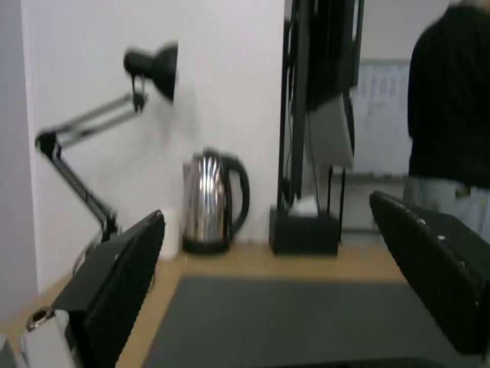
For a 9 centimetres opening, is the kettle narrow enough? no
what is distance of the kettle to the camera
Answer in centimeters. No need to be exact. approx. 72 centimetres
